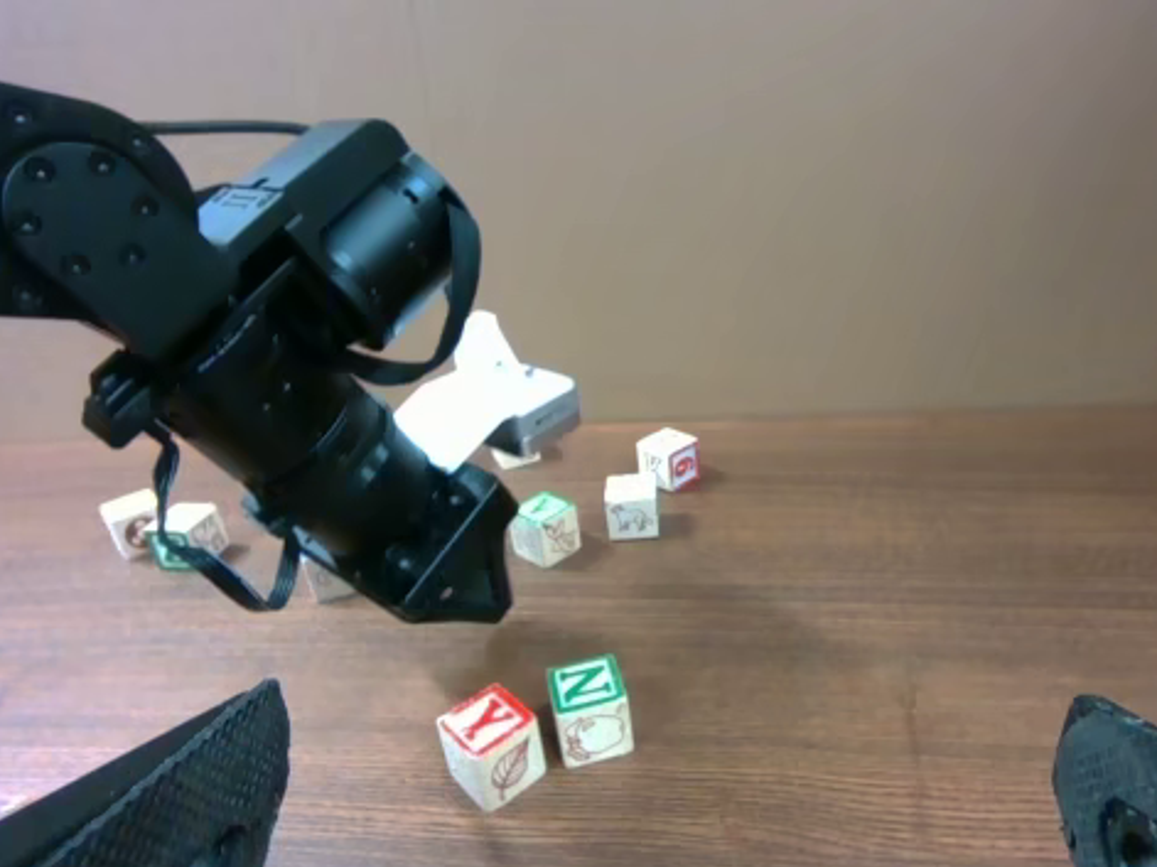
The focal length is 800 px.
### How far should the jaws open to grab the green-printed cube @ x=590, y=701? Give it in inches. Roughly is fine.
1 inch

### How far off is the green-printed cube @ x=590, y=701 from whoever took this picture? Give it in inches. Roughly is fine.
13 inches

